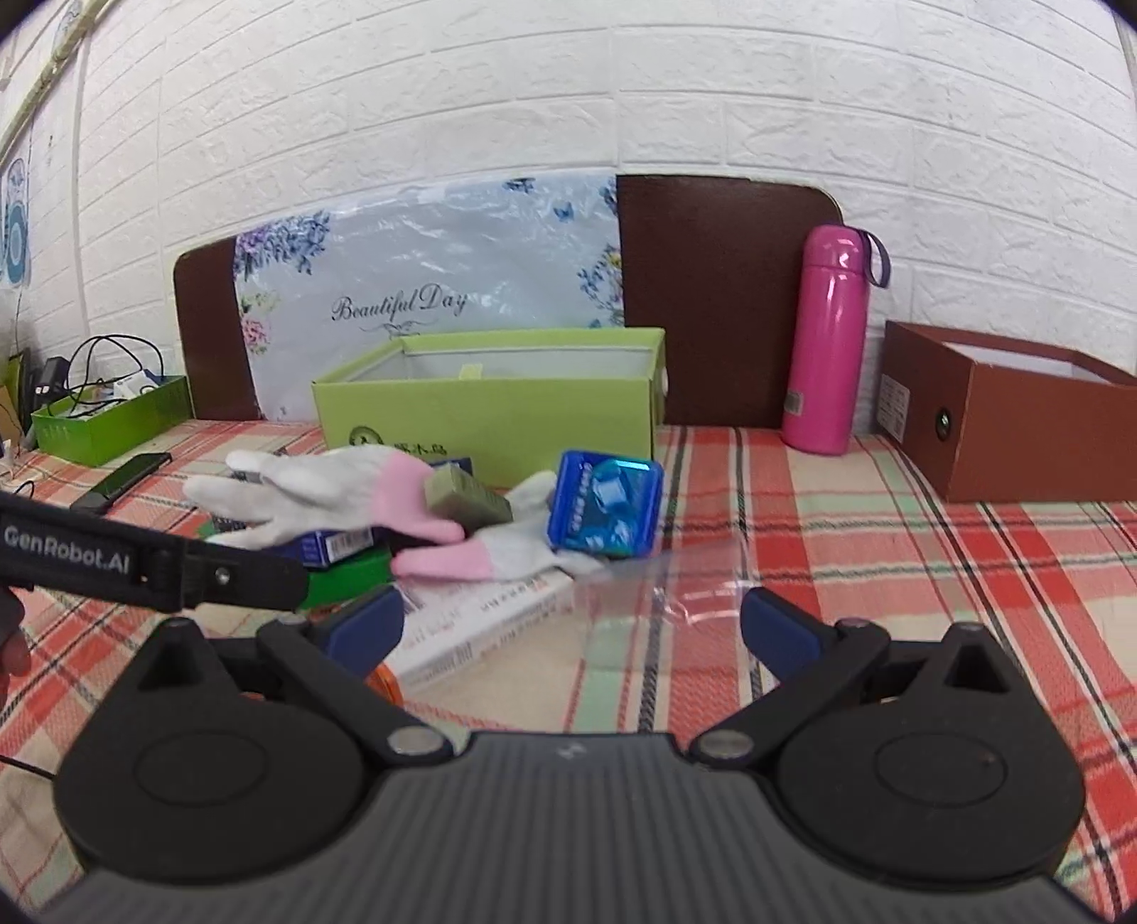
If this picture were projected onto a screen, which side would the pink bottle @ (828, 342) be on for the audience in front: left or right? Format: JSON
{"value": "right"}

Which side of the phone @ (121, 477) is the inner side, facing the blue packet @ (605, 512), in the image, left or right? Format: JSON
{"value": "right"}

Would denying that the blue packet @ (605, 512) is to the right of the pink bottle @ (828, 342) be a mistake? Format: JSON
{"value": "no"}

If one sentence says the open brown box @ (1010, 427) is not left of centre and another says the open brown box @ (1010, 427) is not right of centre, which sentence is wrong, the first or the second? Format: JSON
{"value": "the second"}

